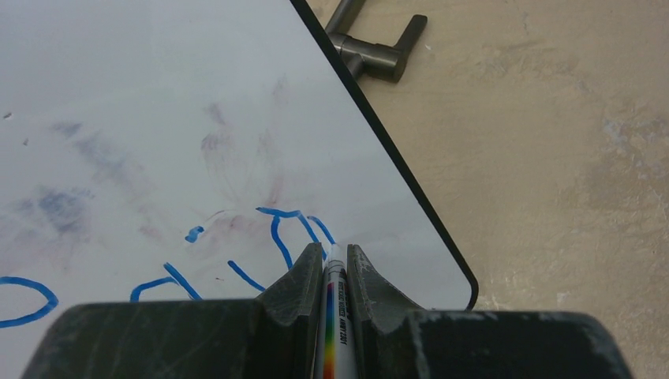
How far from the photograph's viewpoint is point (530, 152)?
0.914ft

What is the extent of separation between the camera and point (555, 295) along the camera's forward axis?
0.247 meters

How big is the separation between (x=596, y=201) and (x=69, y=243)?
32.6 cm

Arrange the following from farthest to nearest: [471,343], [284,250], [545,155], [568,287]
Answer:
[545,155]
[568,287]
[284,250]
[471,343]

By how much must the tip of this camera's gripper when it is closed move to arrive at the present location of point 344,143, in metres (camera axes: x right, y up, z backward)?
(0.004, 0.050, -0.013)

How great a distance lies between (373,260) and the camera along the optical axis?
19.3 cm

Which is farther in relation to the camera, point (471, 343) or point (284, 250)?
point (284, 250)

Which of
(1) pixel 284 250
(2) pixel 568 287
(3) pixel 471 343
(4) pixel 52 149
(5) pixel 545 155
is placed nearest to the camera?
(3) pixel 471 343

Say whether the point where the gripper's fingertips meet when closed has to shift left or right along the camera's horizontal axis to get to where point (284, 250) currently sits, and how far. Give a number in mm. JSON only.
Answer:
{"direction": "left", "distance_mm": 26}

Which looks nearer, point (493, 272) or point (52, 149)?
point (52, 149)

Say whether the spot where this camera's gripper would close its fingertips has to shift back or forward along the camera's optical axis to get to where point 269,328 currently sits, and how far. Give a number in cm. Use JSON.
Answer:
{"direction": "back", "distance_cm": 10.7}

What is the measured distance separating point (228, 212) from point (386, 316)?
0.102 m

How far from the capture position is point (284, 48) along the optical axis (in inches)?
5.41

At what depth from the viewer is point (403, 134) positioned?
31.1 centimetres

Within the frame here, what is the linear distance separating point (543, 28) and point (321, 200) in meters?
0.279

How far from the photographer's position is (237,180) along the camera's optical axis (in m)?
0.151

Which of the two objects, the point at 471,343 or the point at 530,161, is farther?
the point at 530,161

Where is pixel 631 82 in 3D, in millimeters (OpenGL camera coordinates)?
(234, 90, -272)

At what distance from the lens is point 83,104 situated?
0.123 metres

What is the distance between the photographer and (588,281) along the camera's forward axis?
24.4cm

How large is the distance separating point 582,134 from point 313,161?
0.237 meters

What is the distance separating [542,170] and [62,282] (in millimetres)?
312

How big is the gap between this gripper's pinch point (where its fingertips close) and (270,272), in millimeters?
45

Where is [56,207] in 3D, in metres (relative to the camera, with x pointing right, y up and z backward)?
(-0.111, -0.005, -0.132)

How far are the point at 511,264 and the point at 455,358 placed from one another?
26.0cm

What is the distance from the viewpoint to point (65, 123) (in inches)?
4.84

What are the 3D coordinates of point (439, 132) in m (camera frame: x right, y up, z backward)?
(0.087, 0.055, -0.303)
